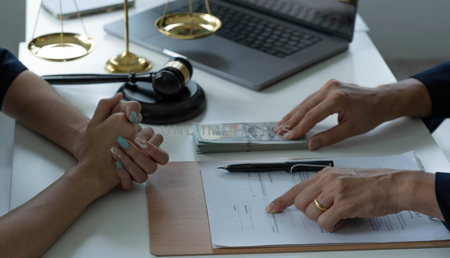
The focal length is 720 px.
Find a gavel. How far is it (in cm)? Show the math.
Pixel: (158, 78)
Edge pixels: (42, 77), (191, 76)
Apparent size = sqrt((191 - 42)**2 + (77 - 76)**2) = 149 px
True size ~ 20.8 cm
Depth = focal length * true size / apparent size = 720 * 20.8 / 149 = 100.5 cm
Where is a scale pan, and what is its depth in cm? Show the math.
Pixel: (60, 50)
Edge pixels: (28, 47), (95, 45)
Apparent size = sqrt((95 - 28)**2 + (47 - 45)**2) = 67 px
True size ~ 9.4 cm
Depth = focal length * true size / apparent size = 720 * 9.4 / 67 = 101.0 cm
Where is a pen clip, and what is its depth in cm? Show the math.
Pixel: (305, 165)
Edge pixels: (290, 169), (329, 165)
Apparent size = sqrt((329 - 290)**2 + (169 - 165)**2) = 39 px
True size ~ 4.7 cm
Depth = focal length * true size / apparent size = 720 * 4.7 / 39 = 86.8 cm
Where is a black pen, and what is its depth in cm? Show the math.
Pixel: (280, 166)
Edge pixels: (217, 167), (333, 165)
Apparent size = sqrt((333 - 217)**2 + (167 - 165)**2) = 116 px
True size ~ 14.3 cm
Depth = focal length * true size / apparent size = 720 * 14.3 / 116 = 88.8 cm
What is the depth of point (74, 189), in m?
0.825
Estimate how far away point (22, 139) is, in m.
0.944
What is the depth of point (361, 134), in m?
0.988
